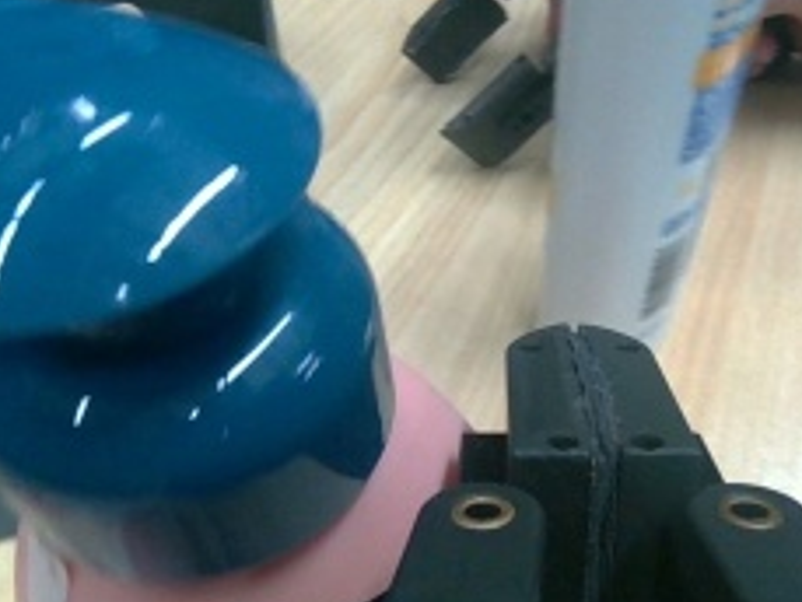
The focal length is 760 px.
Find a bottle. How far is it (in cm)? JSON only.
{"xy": [663, 8], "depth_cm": 13.5}
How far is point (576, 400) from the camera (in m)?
0.093
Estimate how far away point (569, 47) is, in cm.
15.1
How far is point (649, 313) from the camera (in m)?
0.201
